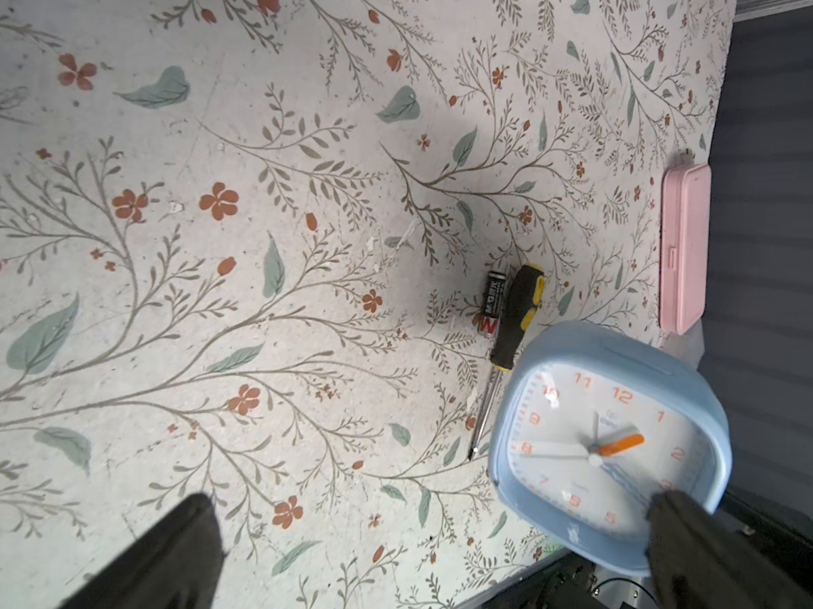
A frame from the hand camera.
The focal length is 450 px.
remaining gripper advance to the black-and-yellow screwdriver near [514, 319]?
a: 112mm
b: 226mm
b
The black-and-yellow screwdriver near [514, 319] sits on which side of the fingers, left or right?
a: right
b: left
a
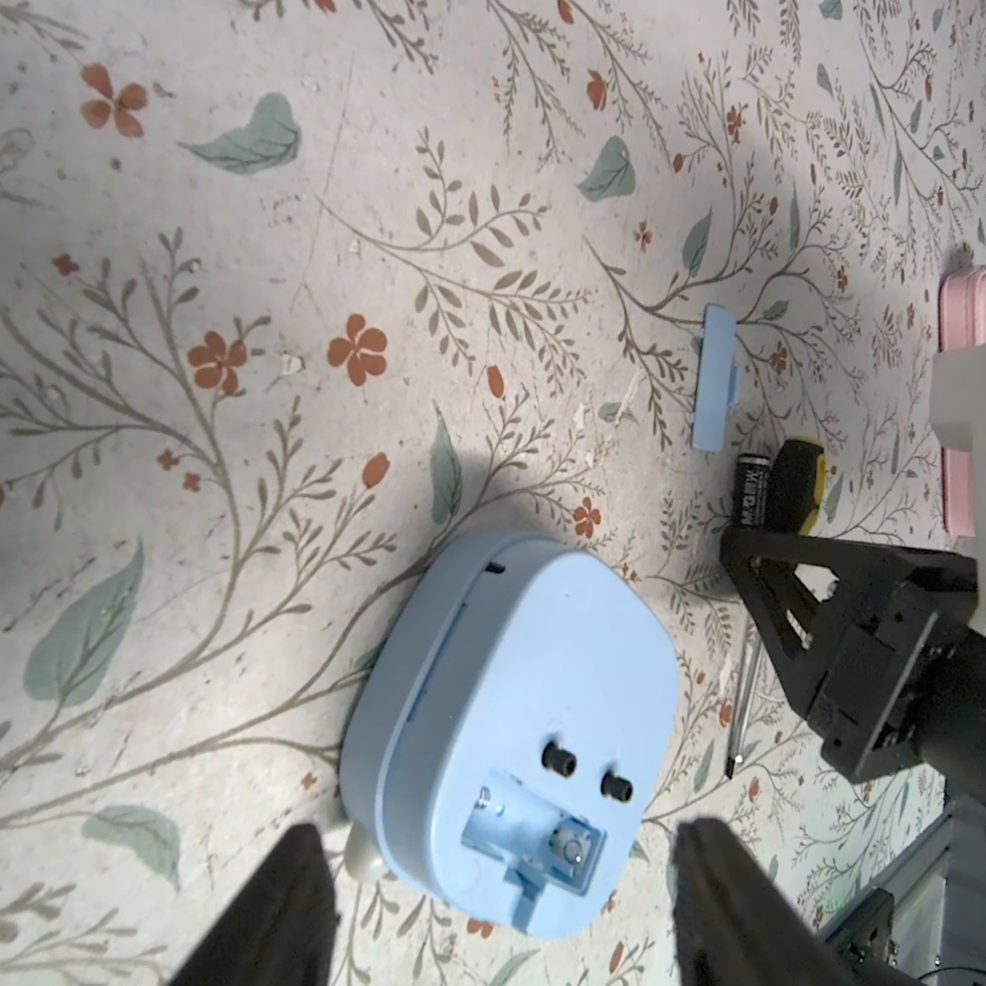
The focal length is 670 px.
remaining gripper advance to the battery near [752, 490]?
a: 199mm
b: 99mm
a
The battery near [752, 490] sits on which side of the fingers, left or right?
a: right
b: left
a
